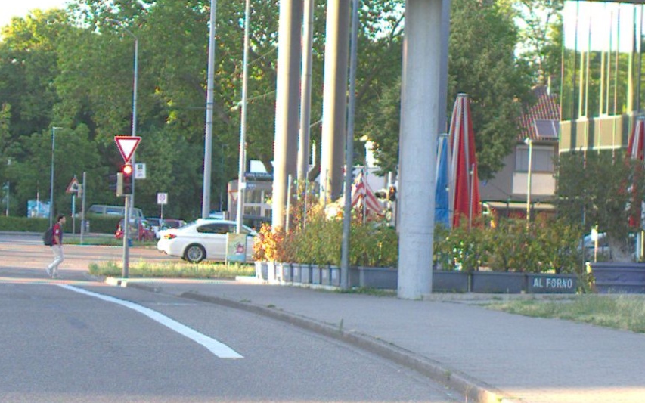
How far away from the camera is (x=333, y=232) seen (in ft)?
188

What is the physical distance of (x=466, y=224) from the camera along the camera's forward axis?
51.3 m

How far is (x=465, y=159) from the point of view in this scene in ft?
174

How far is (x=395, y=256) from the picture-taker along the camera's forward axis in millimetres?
50912

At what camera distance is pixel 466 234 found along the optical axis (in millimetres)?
51135

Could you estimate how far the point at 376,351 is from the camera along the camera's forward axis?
27.9m

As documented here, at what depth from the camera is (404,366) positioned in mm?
25169

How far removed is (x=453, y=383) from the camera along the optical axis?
22719 mm

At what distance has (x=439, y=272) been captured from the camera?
4589 centimetres
